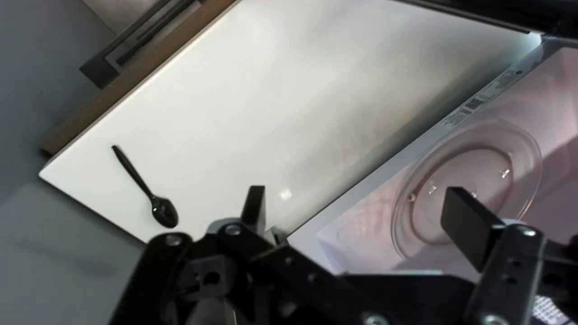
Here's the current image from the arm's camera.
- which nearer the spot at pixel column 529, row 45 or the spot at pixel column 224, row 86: the spot at pixel column 224, row 86
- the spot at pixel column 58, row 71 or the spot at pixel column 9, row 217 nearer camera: the spot at pixel column 9, row 217
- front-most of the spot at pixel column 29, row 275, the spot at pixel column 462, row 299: the spot at pixel column 462, row 299
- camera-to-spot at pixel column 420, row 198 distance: 0.53 m
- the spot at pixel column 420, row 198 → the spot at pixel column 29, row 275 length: 0.56 m
